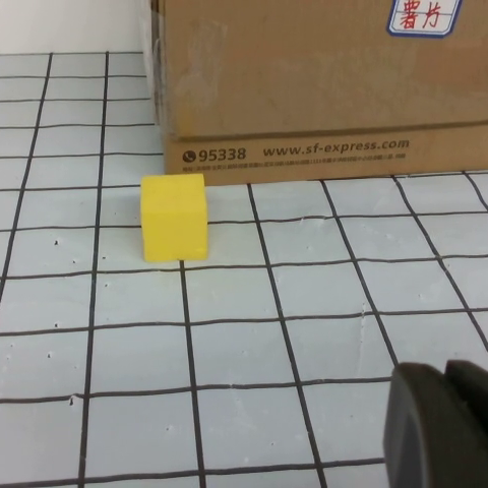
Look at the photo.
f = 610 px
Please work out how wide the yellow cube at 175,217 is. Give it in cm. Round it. Roughly 4 cm
